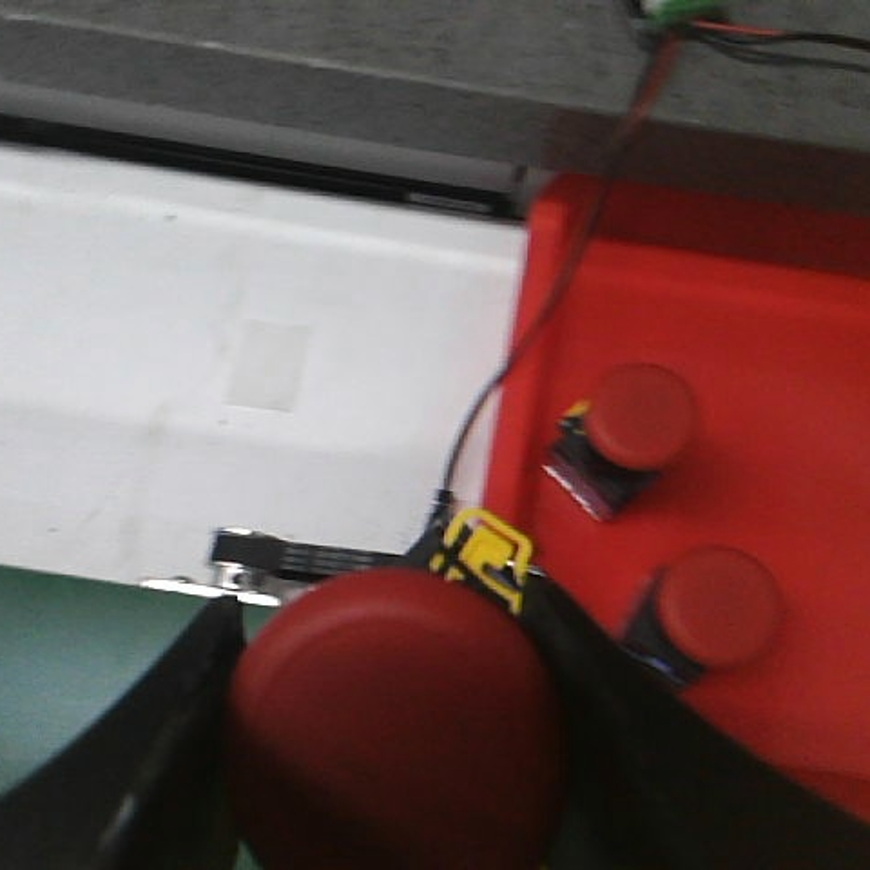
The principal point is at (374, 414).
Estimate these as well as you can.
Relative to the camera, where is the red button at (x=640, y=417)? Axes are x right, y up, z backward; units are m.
0.088, -0.001, -0.295
